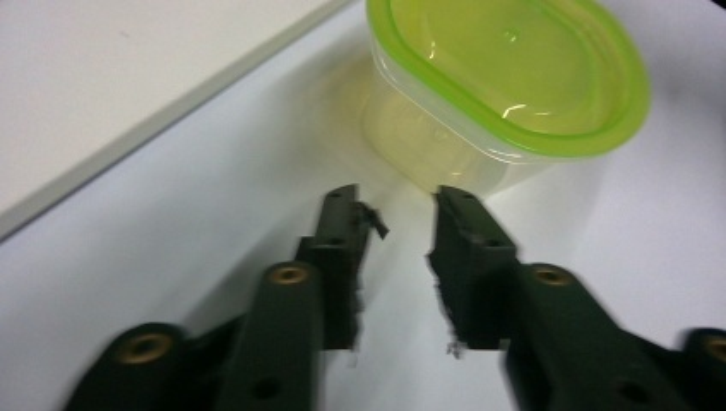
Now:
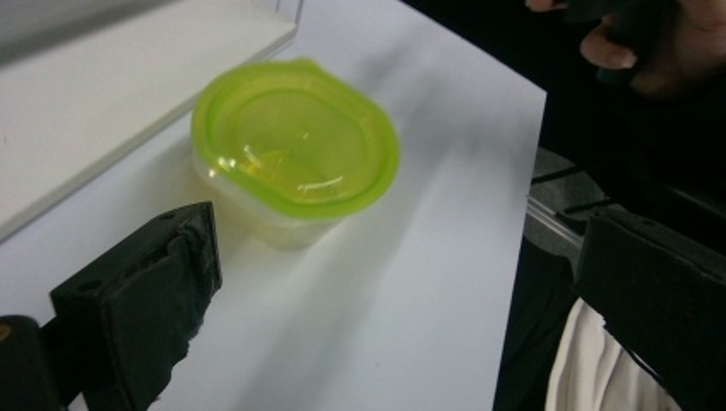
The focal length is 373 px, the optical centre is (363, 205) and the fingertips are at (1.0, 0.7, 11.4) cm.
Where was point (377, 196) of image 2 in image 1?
[627, 135]
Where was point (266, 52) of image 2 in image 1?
out of view
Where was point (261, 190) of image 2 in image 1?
[471, 103]
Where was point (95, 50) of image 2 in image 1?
out of view
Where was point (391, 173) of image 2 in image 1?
[641, 109]
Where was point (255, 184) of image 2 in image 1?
[463, 93]
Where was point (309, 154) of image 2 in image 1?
[513, 64]
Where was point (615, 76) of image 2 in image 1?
out of view
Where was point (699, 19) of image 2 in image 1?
out of view
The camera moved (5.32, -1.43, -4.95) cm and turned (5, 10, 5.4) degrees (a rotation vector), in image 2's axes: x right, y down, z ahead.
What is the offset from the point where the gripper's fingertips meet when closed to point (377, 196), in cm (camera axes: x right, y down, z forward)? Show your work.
Same point in image 1: (627, 135)
Lens distortion: small
Without the rotation = (627, 135) rotated by (-5, -10, -5.4) degrees = (531, 154)
Shift in x = 531 - 377 = 154 px
Pixels from centre = 531 - 363 = 168 px
Depth = (focal length · move right - pixels from centre · move ahead) / shift = (373 · 5.32 - 168 · (-4.95)) / 154 = (1984.36 - (-831.6)) / 154 = 2815.96 / 154 = 18.3 cm
Right of the camera = (x - centre x) · depth / focal length = (377 - 363) · 18.3 / 373 = 0.7 cm
Down from the camera = (y - centre y) · depth / focal length = (196 - 205) · 18.3 / 373 = -0.4 cm
Offset = (right, down, depth) - fingertips = (0.7, -0.4, 18.3) - (1.0, 0.7, 11.4) = (-0.3, -1.1, 6.9) cm
Between the fingers? no
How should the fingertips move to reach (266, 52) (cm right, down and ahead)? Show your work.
Same point in image 1: out of view, so can't triangulate
Depth by eye ≈ 30.1 cm
Right of the camera ≈ -7.9 cm
Down from the camera ≈ -12.5 cm
Offset = (right, down, depth) - fingertips = (-7.9, -12.5, 30.1) - (1.0, 0.7, 11.4) = (-8.9, -13.2, 18.7) cm
Between the fingers? no
